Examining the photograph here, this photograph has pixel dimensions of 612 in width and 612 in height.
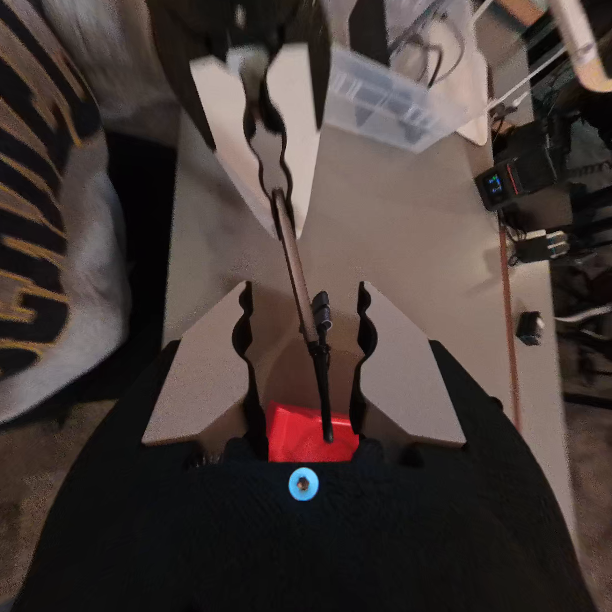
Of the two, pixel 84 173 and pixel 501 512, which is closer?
pixel 501 512

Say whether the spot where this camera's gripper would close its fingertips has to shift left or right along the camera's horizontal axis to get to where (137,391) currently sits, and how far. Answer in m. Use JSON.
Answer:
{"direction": "left", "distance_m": 0.048}

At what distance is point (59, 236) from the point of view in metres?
0.197

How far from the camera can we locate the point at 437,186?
0.454 m

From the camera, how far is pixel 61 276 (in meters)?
0.198

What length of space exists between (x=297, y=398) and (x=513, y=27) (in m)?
1.010

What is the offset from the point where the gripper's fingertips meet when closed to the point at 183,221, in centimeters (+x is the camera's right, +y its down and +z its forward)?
(-13.1, -7.7, 12.2)

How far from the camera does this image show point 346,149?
0.380 meters

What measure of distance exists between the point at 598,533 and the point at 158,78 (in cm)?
341.0

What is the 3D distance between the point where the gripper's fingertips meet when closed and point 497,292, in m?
0.502

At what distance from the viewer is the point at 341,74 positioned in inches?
11.30

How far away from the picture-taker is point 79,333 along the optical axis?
0.235m

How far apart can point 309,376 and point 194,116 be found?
0.877 feet

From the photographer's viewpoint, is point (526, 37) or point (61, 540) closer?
point (61, 540)

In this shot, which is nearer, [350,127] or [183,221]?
[183,221]

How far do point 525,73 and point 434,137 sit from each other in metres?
0.529

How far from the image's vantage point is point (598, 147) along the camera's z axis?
7.463ft

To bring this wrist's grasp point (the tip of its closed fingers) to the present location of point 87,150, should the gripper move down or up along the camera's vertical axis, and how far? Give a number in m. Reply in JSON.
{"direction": "up", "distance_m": 0.127}

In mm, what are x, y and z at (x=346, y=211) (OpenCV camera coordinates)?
(58, -134, 366)

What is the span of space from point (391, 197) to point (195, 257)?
0.309 meters

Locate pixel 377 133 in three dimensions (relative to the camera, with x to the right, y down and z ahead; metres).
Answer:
(0.110, -0.264, 0.393)

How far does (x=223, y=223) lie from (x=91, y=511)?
0.282 metres

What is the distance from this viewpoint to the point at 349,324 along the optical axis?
34.9 cm

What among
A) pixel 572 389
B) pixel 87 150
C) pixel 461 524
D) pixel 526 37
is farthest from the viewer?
pixel 572 389

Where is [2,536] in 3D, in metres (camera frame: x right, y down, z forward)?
(-0.800, 0.607, 0.676)

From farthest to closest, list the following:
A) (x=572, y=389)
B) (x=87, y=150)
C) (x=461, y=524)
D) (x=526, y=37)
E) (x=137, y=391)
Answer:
(x=572, y=389), (x=526, y=37), (x=87, y=150), (x=137, y=391), (x=461, y=524)

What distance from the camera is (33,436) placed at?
2.361 feet
